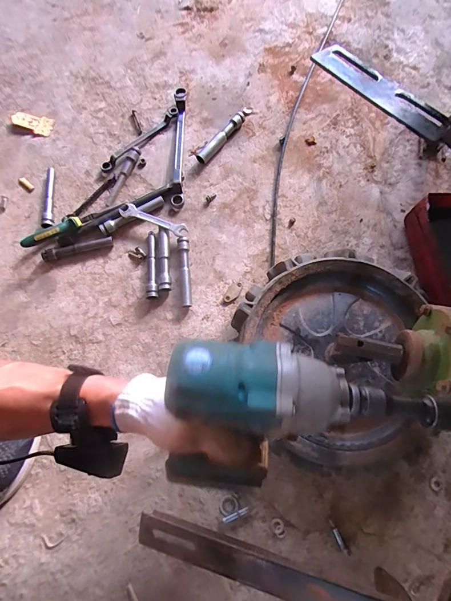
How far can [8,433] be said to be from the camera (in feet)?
1.070

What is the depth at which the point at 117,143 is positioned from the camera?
66.7cm

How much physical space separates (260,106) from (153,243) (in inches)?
14.94

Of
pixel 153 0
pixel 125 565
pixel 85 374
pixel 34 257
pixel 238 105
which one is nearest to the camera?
pixel 85 374

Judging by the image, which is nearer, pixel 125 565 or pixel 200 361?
pixel 200 361

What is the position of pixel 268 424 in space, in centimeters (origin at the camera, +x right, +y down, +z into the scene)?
(2.9, 8.6, 22.0)

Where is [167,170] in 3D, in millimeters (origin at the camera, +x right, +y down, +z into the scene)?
(-116, -260, 637)

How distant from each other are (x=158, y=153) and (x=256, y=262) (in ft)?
1.008

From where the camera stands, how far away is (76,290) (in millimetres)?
589

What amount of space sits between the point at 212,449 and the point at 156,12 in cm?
93.3

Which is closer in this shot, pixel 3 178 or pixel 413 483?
pixel 413 483

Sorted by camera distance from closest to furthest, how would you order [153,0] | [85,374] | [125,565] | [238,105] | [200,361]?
[200,361] < [85,374] < [125,565] < [238,105] < [153,0]

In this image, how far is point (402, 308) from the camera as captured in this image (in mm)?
522

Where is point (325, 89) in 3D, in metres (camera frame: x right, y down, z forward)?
(0.214, -0.450, 0.677)

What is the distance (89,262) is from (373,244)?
0.538 meters

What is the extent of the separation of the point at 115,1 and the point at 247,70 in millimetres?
359

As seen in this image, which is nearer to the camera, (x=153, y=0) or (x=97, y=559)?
(x=97, y=559)

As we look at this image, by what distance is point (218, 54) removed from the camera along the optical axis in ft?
2.313

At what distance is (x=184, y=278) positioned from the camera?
1.873 ft

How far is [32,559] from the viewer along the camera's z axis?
493mm

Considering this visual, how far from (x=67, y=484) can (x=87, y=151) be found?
0.627 meters

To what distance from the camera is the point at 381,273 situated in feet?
1.702

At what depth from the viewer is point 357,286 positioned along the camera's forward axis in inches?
21.26
